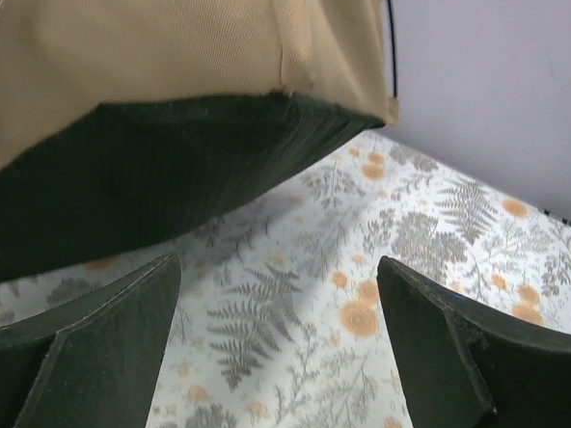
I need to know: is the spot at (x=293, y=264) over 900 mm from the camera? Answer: nope
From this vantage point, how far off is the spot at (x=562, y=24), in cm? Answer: 52.9 cm from the camera.
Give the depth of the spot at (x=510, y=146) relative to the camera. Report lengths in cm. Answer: Approximately 64.7 cm.
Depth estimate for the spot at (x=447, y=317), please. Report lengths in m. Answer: Close to 0.089 m.
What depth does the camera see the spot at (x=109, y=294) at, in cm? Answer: Estimated at 9.9 cm.
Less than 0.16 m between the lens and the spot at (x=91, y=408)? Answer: yep
